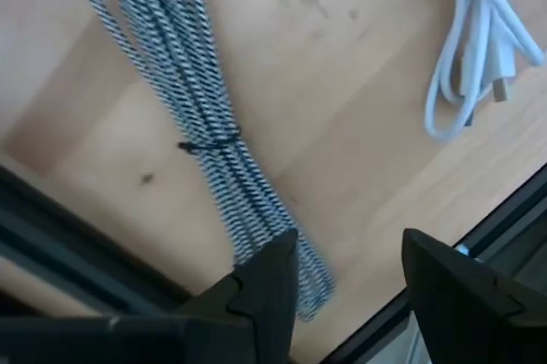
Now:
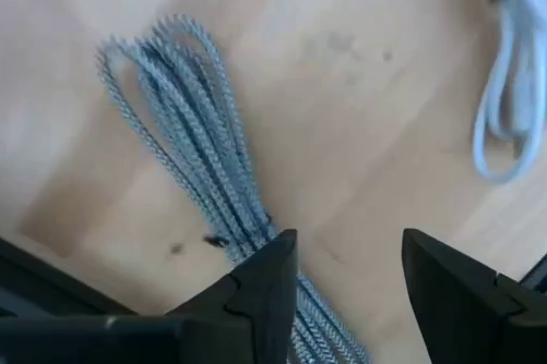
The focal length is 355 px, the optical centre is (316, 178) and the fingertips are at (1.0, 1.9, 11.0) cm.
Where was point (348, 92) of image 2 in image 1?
[318, 46]
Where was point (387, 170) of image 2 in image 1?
[348, 120]
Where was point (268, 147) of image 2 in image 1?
[246, 86]
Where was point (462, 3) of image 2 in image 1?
out of view
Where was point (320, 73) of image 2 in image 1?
[293, 27]
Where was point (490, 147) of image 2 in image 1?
[439, 109]
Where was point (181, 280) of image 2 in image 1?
[152, 206]
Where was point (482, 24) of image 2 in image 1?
out of view
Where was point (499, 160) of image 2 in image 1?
[446, 122]
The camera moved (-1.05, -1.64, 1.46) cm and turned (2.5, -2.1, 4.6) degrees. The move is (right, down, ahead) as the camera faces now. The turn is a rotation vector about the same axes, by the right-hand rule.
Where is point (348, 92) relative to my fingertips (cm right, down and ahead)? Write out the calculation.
Same point in image 1: (318, 46)
Lens distortion: small
With the camera's turn undone = (318, 46) rotated by (-2.5, 2.1, -4.6) degrees = (321, 63)
Parallax in y = 63 - 92 = -29 px
Pixels from centre = 63 - 178 = -115 px
Depth = (focal length * move down - pixels from centre * move ahead) / parallax = (355 * (-1.64) - (-115) * 1.46) / (-29) = (-582.2 - (-167.9)) / (-29) = -414.3 / (-29) = 14.3 cm
Right of the camera = (x - centre x) * depth / focal length = (348 - 316) * 14.3 / 355 = 1.3 cm
Down from the camera = (y - centre y) * depth / focal length = (92 - 178) * 14.3 / 355 = -3.5 cm
Offset = (right, down, depth) - fingertips = (1.3, -3.5, 14.3) - (1.0, 1.9, 11.0) = (0.3, -5.4, 3.3) cm
Is that point where the fingertips would close? no
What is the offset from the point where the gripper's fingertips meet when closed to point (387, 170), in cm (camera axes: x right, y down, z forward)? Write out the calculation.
Same point in image 1: (348, 120)
Lens distortion: small
With the camera's turn undone = (348, 120) rotated by (-2.5, 2.1, -4.6) degrees = (357, 133)
Parallax in y = 133 - 170 = -37 px
Pixels from centre = 133 - 178 = -45 px
Depth = (focal length * move down - pixels from centre * move ahead) / parallax = (355 * (-1.64) - (-45) * 1.46) / (-37) = (-582.2 - (-65.7)) / (-37) = -516.5 / (-37) = 14.0 cm
Right of the camera = (x - centre x) * depth / focal length = (387 - 316) * 14.0 / 355 = 2.8 cm
Down from the camera = (y - centre y) * depth / focal length = (170 - 178) * 14.0 / 355 = -0.3 cm
Offset = (right, down, depth) - fingertips = (2.8, -0.3, 14.0) - (1.0, 1.9, 11.0) = (1.8, -2.2, 3.0) cm
Is that point where the fingertips would close? no
